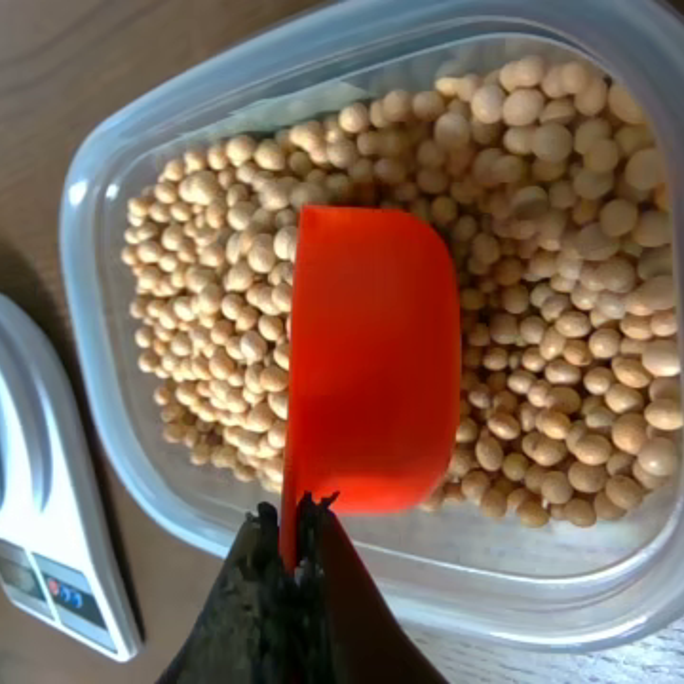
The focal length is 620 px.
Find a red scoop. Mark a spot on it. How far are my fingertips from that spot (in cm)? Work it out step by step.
Where the fingertips would meet: at (270, 565), depth ~ 9.5 cm
Red scoop: at (377, 301), depth ~ 10.9 cm
Forward = object depth - fingertip depth = 10.9 - 9.5 = 1.4 cm
Right of the fingertips ~ 1.9 cm
Down from the fingertips ~ -4.2 cm
Total distance = sqrt(forward**2 + right**2 + down**2) = sqrt(1.4**2 + 1.9**2 + (-4.2)**2) = 4.8 cm
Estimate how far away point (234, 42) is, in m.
0.214
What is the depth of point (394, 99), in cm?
12.3
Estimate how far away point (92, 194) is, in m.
0.169
